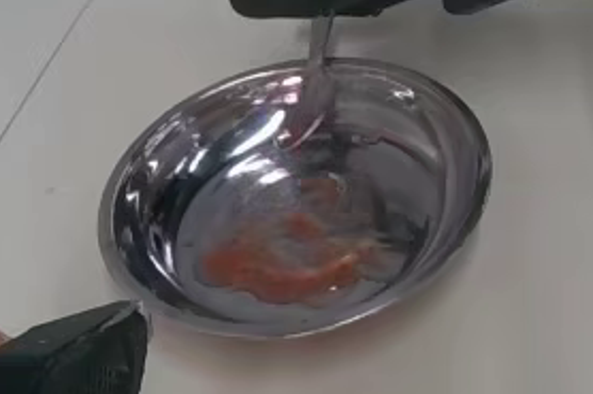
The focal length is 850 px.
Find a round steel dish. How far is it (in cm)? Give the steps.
Location: (237, 235)
Endpoints: (105, 261), (486, 134)
Apparent size = √((486 − 105)² + (261 − 134)²) = 402 px
Actual size ≈ 13.9 cm
Distance = focal length × actual size / apparent size = 850 × 13.9 / 402 = 29.4 cm
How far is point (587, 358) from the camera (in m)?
0.260
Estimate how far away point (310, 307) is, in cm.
28.6
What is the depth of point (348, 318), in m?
0.262
